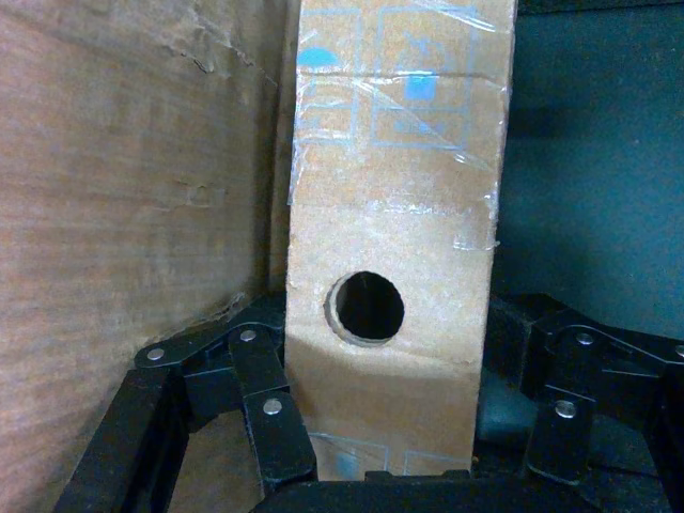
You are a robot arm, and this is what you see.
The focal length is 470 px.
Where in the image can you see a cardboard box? <393, 257>
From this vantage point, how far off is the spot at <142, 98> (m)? 0.109
